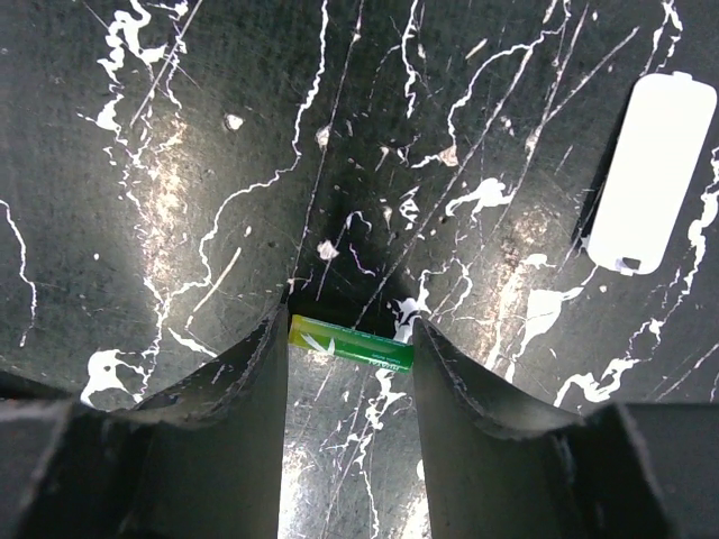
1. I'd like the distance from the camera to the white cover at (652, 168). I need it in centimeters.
13.9 cm
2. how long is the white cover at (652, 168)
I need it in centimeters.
6.3 cm
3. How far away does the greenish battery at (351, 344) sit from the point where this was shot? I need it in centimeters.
15.0 cm
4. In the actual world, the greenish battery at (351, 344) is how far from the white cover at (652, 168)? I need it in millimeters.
113 mm
